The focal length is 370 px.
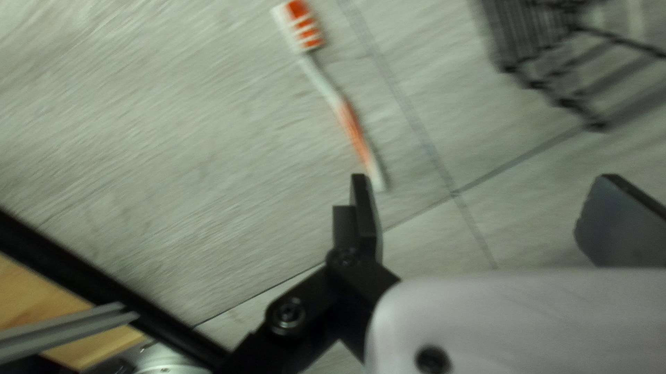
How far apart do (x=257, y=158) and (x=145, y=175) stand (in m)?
0.090

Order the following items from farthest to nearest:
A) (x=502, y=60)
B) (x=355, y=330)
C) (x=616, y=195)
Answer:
(x=502, y=60) > (x=616, y=195) > (x=355, y=330)

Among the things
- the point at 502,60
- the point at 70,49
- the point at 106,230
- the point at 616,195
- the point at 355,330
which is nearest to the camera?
the point at 355,330

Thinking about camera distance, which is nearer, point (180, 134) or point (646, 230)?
point (646, 230)

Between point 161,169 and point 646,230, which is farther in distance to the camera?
point 161,169

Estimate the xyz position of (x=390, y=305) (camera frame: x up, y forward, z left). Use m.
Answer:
(-0.025, 0.079, -0.013)

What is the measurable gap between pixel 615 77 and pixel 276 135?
0.889 ft

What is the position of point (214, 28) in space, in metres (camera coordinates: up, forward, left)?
(0.102, 0.244, 0.074)

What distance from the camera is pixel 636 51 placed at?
286 mm

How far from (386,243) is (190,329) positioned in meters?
0.235

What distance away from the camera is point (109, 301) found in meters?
0.354

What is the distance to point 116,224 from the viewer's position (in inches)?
12.62

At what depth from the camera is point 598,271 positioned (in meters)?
0.084

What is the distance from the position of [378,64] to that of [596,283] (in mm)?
218

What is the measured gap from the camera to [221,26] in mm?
243

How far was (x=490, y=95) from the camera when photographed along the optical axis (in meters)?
0.292

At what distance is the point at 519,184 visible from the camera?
0.345 metres

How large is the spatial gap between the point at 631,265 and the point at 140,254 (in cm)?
34.9

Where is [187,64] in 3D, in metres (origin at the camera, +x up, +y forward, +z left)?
(0.082, 0.254, 0.096)

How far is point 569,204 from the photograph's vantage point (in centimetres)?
36.6

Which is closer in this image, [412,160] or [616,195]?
[616,195]

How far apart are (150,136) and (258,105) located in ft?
0.276

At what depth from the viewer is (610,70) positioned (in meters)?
0.292
